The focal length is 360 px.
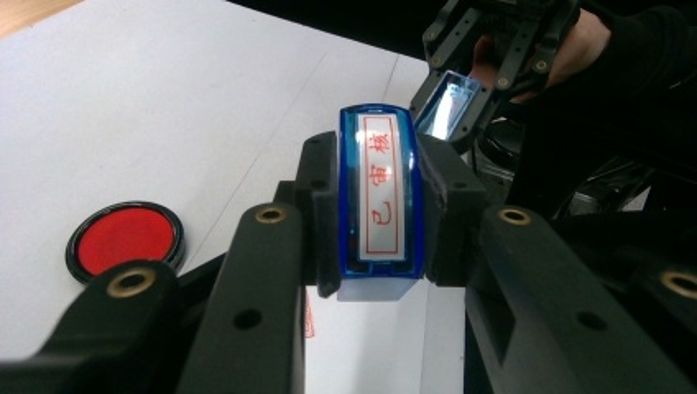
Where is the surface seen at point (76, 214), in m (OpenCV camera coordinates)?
(-0.196, 0.012, 0.254)

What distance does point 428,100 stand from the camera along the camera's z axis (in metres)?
0.212

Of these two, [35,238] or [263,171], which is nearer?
[35,238]

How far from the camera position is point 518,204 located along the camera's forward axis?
454mm

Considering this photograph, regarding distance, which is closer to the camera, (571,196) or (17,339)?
(17,339)

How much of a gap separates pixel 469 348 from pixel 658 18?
287 millimetres

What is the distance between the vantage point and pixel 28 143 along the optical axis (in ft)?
0.938

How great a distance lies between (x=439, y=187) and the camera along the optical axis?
84 millimetres

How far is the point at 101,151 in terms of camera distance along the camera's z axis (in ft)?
0.966

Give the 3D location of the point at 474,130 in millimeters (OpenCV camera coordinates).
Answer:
(71, -38, 202)

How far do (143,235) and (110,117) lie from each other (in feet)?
0.487

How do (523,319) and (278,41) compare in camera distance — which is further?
(278,41)

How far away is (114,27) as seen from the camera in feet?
1.362

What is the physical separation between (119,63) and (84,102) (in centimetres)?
7.2

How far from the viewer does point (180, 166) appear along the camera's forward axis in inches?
11.84

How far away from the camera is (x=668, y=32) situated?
269mm

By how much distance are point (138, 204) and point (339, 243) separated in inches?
8.85

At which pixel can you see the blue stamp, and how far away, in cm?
(380, 202), 8.3 cm
